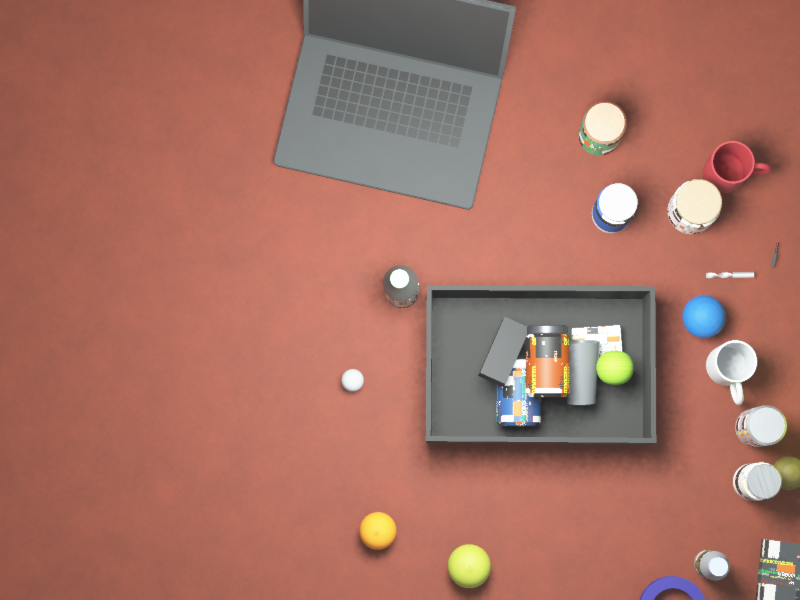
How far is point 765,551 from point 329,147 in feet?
3.341

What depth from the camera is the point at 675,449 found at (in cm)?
295.1

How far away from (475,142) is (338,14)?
325 mm

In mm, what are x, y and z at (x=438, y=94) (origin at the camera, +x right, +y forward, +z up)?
(68, 3019, 361)

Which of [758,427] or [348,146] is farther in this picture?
[348,146]

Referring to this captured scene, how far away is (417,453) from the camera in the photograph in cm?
296.3

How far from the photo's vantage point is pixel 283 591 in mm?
2943

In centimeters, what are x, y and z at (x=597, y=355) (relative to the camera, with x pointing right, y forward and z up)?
(33.2, 289.4, -9.3)

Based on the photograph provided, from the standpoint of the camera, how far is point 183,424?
2.979 m

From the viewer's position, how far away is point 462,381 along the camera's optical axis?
2971 millimetres

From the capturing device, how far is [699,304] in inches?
114.62

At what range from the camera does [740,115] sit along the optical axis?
301.3cm

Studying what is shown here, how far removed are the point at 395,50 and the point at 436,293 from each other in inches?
17.36

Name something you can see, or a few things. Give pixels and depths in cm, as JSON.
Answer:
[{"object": "mug", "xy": [732, 166], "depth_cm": 299.9}]

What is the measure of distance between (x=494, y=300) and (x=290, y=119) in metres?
0.479

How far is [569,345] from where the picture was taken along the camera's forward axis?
2852 mm
